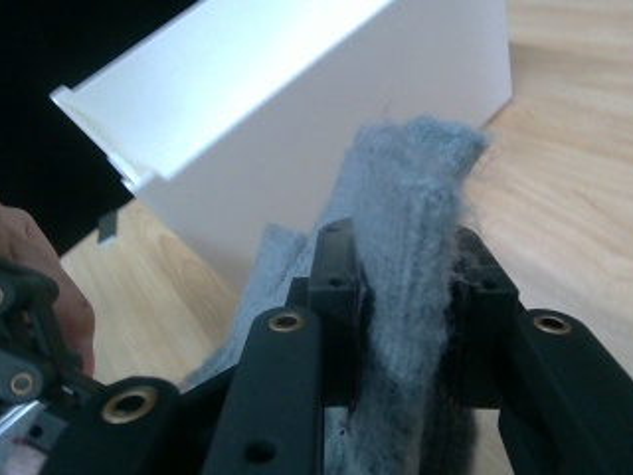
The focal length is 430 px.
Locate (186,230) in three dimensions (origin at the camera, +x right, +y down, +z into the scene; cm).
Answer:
(-6.8, -0.4, 23.3)

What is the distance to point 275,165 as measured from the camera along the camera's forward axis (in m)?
0.246

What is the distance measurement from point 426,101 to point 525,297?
14.7 centimetres

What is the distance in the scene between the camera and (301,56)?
17.94 inches

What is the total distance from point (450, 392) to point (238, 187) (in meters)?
0.179

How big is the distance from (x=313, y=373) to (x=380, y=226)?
3.4 centimetres

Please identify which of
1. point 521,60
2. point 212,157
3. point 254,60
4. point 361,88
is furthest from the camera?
point 254,60

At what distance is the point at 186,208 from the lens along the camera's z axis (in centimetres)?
22.7

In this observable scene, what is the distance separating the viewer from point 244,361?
0.065 meters

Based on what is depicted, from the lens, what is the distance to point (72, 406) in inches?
3.94

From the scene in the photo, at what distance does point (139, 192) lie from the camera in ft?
0.685

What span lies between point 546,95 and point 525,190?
0.110 meters

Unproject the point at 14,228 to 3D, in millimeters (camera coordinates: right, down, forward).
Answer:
(-101, -3, 152)

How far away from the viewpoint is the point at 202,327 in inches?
13.46

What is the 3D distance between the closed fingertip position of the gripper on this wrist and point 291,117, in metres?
0.148

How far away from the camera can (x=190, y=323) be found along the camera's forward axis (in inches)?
13.78

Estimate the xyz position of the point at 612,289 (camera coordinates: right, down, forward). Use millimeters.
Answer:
(169, 30, 231)

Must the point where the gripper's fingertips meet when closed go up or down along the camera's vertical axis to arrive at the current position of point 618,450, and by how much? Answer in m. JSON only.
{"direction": "down", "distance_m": 0.017}

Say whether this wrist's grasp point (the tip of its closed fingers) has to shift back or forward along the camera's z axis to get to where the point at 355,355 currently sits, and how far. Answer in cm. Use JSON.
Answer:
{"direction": "back", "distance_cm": 3.0}

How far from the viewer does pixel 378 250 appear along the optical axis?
3.30 inches

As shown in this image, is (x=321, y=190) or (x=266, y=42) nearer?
(x=321, y=190)

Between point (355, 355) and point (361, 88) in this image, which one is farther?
point (361, 88)

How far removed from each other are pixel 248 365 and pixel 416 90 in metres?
0.262

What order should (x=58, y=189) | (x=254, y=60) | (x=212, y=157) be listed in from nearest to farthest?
(x=212, y=157) < (x=254, y=60) < (x=58, y=189)

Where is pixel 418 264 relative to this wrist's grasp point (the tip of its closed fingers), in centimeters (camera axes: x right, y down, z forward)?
(0.0, -0.2, -3.6)

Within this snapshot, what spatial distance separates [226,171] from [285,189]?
0.135 feet

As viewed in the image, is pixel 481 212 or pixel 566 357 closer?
pixel 566 357
